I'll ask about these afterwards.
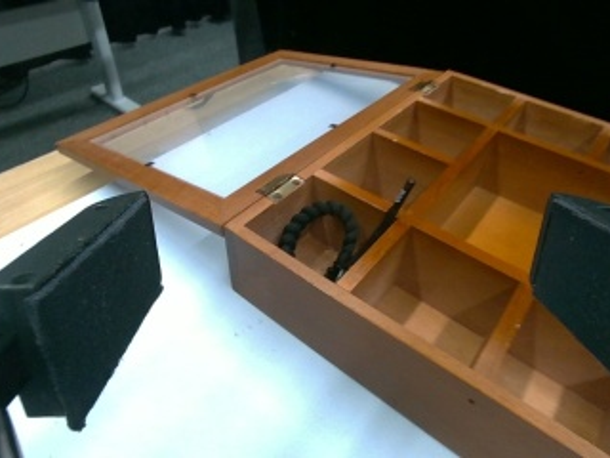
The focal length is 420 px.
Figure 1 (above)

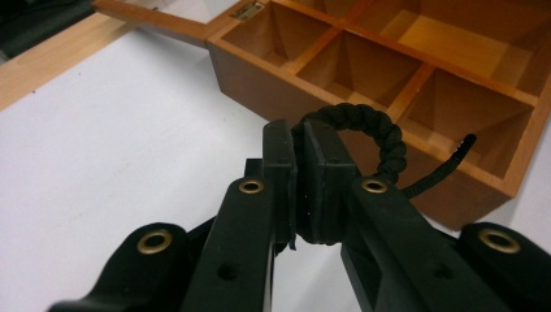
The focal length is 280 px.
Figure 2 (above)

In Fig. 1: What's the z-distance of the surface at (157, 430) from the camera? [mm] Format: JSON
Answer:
{"answer_mm": 184}
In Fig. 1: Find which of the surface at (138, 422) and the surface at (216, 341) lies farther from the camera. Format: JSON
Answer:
{"answer": "surface at (216, 341)"}
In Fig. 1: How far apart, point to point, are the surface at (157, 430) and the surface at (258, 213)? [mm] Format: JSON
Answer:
{"answer_mm": 111}
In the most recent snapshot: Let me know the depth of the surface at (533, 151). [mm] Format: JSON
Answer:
{"answer_mm": 134}
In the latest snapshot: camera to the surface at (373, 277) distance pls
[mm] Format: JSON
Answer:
{"answer_mm": 72}
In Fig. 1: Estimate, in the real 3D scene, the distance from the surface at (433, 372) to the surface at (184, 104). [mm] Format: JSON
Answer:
{"answer_mm": 314}
